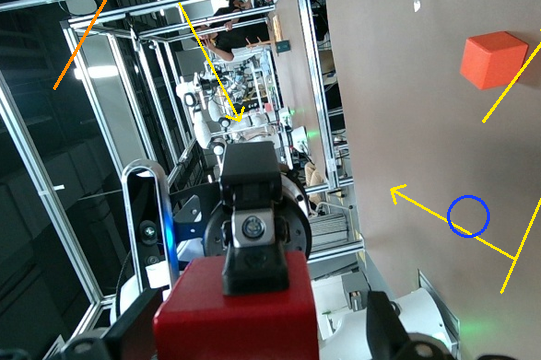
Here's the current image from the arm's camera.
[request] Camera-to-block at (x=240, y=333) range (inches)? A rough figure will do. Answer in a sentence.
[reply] Relative to the camera, the block at (x=240, y=333) sits at a depth of 4 in.
